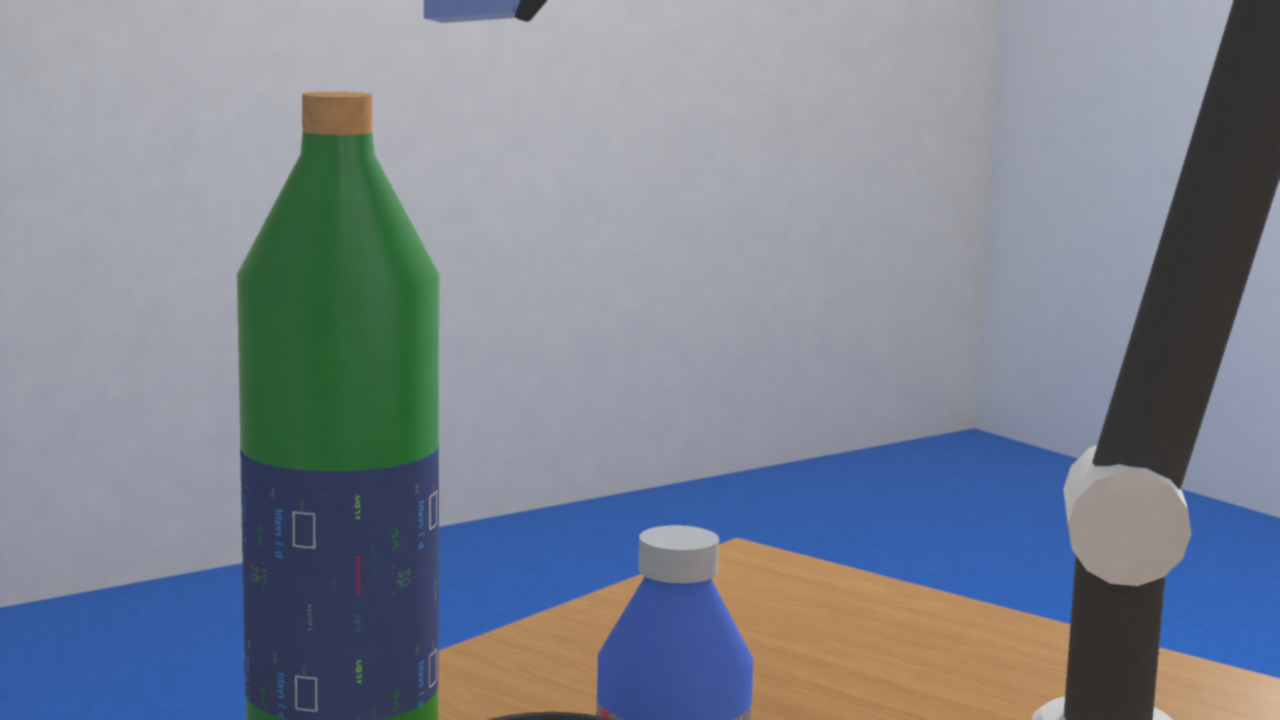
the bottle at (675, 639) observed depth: 709 mm
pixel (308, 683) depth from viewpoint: 835 mm
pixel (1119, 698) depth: 854 mm
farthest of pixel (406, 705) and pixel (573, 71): pixel (573, 71)
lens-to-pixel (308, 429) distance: 810 mm
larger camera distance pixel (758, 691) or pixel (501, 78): pixel (501, 78)
